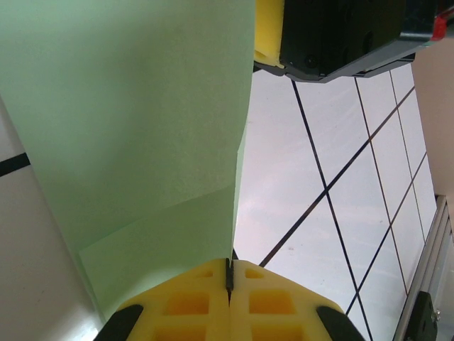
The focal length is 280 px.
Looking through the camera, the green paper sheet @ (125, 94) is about 10.1 centimetres away.
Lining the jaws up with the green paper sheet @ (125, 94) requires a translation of 3.8 centimetres left and 5.3 centimetres up.
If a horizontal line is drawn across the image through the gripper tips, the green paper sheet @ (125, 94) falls above it.
